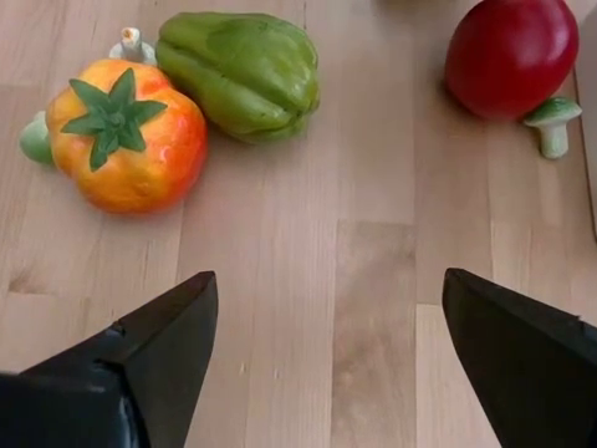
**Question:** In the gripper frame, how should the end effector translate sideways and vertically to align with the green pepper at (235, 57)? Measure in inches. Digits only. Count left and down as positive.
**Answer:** (1.5, -2.5)

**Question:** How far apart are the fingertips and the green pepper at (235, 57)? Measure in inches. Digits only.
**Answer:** 5.9

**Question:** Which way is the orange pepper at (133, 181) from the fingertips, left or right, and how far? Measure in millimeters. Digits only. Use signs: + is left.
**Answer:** 84

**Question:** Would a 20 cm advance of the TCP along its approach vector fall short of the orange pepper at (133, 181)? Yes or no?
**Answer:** No.

